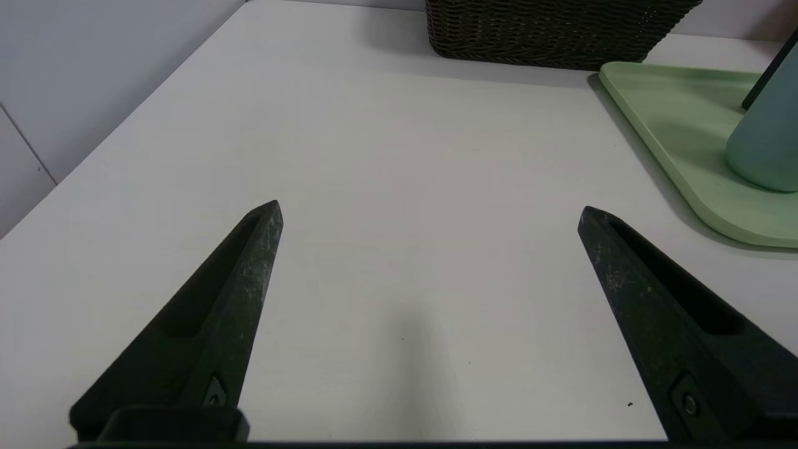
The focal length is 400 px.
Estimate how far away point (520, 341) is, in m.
0.20
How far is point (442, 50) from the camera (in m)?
0.44
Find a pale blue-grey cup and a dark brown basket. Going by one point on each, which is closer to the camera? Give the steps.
Pale blue-grey cup: at (769, 137), depth ≈ 28.3 cm
Dark brown basket: at (555, 31), depth ≈ 40.4 cm
Comparison: 28.3 < 40.4
Answer: pale blue-grey cup
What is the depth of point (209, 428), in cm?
5.7
